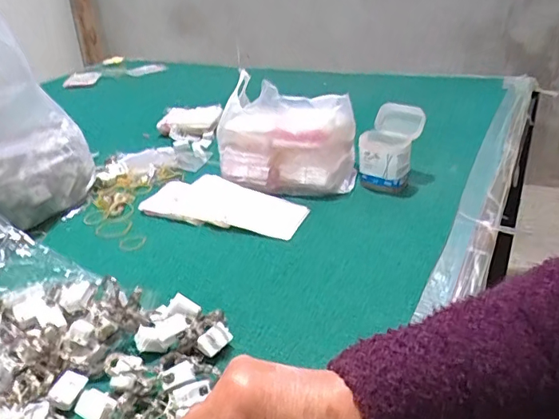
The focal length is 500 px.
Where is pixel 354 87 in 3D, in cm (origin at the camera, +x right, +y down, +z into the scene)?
(18.1, -29.2, 121.2)

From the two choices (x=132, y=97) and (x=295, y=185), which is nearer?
(x=295, y=185)

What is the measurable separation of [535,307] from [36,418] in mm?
353

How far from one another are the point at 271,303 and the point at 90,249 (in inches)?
10.11

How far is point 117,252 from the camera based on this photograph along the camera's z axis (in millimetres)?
602

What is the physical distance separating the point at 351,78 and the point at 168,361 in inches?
35.78

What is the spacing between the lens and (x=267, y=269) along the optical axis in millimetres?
543

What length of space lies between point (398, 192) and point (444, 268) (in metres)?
0.17

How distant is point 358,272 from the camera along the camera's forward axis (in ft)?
1.75

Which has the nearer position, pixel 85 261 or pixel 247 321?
pixel 247 321

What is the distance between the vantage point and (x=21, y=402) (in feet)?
1.24

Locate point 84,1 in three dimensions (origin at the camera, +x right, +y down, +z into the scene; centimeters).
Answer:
(-97.9, -104.4, 253.3)

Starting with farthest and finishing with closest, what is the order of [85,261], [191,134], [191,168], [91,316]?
[191,134]
[191,168]
[85,261]
[91,316]

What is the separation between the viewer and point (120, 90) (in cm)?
135.3

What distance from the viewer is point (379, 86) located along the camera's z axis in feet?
3.75

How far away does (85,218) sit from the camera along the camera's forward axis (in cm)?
68.3

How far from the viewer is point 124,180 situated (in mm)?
784

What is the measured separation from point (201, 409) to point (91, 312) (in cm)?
22.1

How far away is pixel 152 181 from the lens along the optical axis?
2.544 ft

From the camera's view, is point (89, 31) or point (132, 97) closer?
point (132, 97)

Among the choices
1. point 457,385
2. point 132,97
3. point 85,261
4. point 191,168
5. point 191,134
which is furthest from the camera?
point 132,97

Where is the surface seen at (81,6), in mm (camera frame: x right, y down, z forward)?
(-1003, -1023, 2551)

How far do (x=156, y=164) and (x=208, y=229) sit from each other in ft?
0.78
